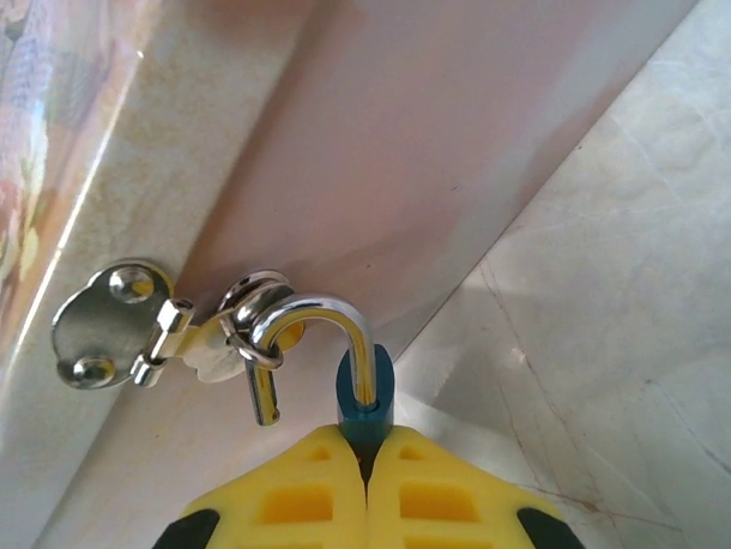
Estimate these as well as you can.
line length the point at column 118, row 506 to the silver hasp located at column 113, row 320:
2 inches
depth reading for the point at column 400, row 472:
3 inches
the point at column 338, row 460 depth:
3 inches
